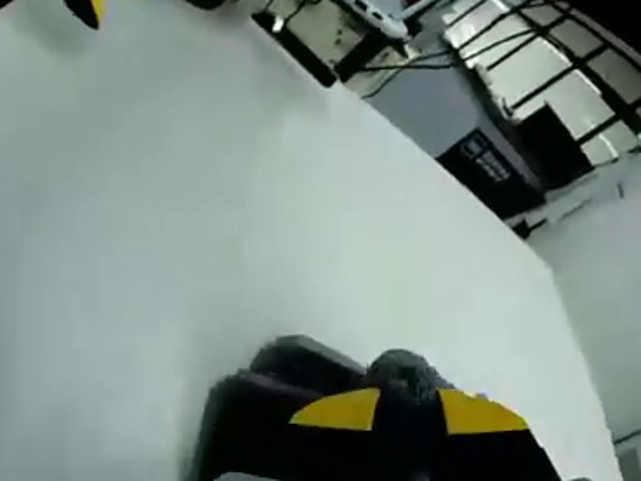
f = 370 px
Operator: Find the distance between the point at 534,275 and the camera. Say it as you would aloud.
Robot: twenty-nine inches
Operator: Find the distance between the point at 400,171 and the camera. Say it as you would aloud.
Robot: twenty inches
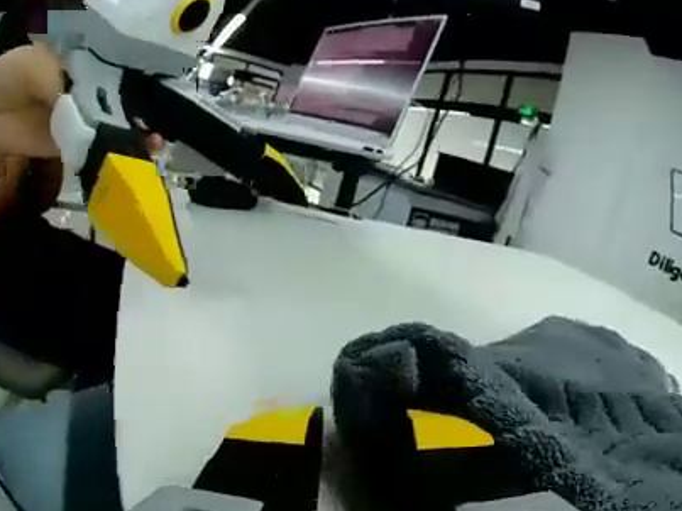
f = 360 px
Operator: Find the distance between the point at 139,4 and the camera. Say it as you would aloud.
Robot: five inches
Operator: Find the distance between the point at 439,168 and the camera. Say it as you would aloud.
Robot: one hundred fifty-eight inches
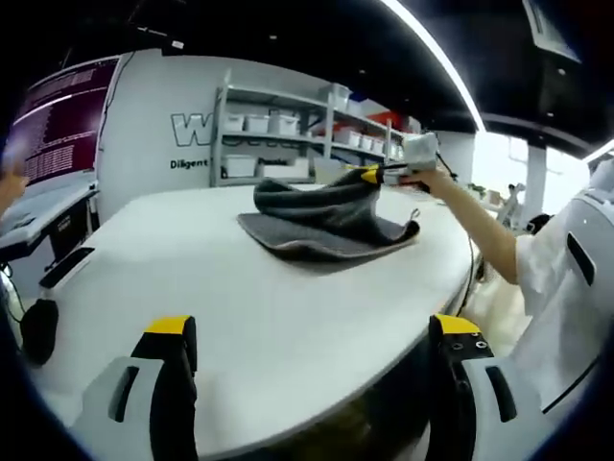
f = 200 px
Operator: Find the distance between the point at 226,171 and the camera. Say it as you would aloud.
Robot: ninety inches
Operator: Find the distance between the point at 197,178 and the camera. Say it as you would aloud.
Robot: ninety-four inches
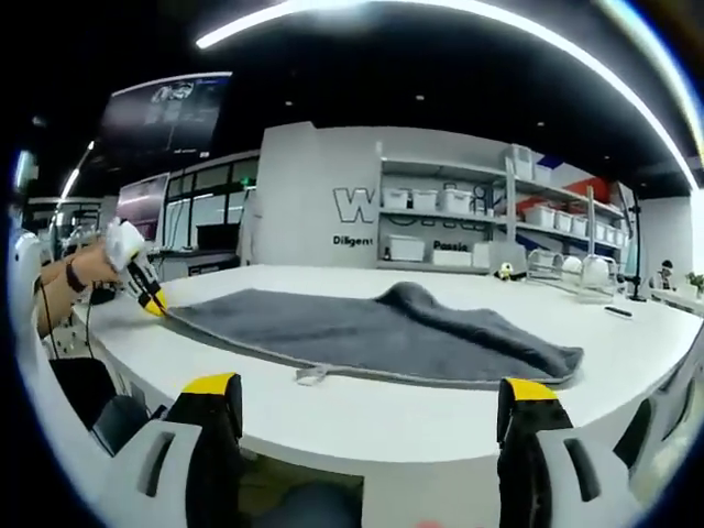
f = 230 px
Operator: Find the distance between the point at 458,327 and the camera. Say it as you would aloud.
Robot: fourteen inches
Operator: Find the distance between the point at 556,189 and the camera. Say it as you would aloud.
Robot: eighty-two inches
